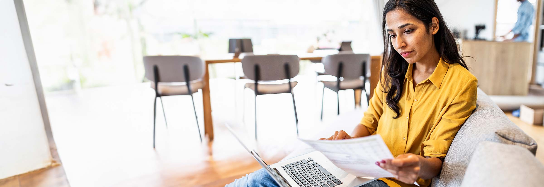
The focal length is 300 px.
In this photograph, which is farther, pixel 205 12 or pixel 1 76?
pixel 205 12

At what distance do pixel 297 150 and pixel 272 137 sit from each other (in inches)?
45.4

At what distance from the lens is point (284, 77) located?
2562 millimetres

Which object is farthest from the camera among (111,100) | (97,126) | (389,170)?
(111,100)

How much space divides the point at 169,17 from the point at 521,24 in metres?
5.88

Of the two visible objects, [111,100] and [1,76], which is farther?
[111,100]

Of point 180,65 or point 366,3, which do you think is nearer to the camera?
point 180,65

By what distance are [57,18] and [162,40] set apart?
163 cm

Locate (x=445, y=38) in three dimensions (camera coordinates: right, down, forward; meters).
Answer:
(0.54, -0.17, 0.92)

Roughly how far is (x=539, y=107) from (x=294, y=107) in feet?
7.86

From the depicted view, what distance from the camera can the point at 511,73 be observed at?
12.4ft

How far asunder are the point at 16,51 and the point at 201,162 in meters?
1.37

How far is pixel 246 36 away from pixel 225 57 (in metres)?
3.50

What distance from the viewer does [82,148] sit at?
7.93ft

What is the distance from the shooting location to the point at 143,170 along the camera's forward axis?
2.01 metres

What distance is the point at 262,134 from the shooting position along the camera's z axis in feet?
8.84

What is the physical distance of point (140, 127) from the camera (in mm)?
2975

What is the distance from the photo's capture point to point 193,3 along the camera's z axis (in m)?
5.67

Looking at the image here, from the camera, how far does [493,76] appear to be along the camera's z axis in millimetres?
3799

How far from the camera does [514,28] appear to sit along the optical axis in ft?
15.5

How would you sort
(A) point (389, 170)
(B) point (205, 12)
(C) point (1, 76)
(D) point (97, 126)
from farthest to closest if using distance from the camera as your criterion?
(B) point (205, 12) > (D) point (97, 126) > (C) point (1, 76) > (A) point (389, 170)

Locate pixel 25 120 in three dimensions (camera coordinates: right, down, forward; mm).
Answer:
(-1624, 175, 1949)

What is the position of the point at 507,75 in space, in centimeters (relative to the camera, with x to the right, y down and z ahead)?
(301, -23, 378)
